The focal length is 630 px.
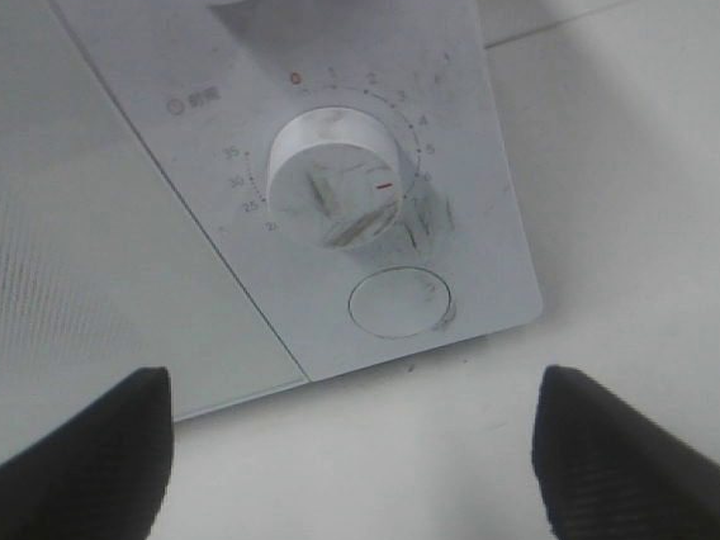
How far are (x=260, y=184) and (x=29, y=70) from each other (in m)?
0.064

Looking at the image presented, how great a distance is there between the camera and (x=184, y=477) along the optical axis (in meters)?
0.262

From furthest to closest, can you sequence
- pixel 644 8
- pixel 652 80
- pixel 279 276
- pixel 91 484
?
1. pixel 644 8
2. pixel 652 80
3. pixel 279 276
4. pixel 91 484

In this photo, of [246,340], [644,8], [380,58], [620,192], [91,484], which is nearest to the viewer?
[91,484]

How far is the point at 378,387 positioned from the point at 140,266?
0.350 ft

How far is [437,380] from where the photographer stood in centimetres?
25.0

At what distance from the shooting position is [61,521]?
78 millimetres

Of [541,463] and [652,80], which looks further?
[652,80]

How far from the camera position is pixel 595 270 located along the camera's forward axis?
26.1cm

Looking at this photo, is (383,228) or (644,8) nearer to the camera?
(383,228)

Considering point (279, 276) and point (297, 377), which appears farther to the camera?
point (297, 377)

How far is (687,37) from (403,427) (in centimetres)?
27.7

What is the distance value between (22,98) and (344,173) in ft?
0.279

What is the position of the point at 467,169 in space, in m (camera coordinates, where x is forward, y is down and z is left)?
(0.183, -0.029, -0.031)

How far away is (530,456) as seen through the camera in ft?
0.707

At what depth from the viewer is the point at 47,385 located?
241 mm

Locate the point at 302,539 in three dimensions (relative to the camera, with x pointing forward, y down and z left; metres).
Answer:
(0.225, 0.094, 0.020)

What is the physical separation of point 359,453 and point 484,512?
52 mm

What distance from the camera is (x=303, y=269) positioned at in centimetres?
20.6

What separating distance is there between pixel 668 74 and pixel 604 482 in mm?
305

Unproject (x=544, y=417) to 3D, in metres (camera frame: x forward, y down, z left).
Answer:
(0.117, 0.027, -0.034)

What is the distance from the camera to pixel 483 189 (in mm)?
188

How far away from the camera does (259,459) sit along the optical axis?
0.255 meters
